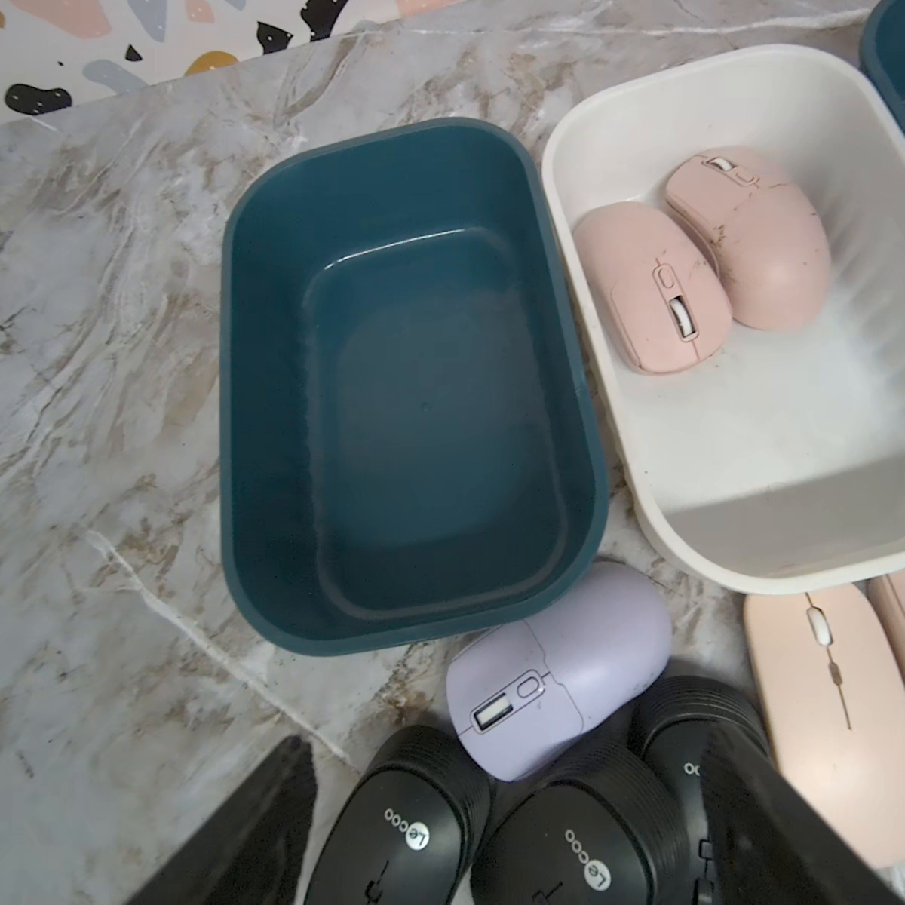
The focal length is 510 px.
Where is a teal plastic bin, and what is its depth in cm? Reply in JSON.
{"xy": [413, 476], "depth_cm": 27.6}
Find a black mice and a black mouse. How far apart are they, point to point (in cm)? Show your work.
Black mice: pixel (403, 840), depth: about 20.6 cm
Black mouse: pixel (685, 705), depth: about 21.3 cm
Difference in the image plane: about 12.6 cm
Depth difference = 21.3 - 20.6 = 0.7 cm
Distance = sqrt(difference in the image plane^2 + depth difference^2) = sqrt(12.6^2 + 0.7^2) = 12.6 cm
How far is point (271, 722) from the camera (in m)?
0.254
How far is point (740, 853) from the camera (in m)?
0.079
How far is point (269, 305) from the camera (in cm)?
28.0
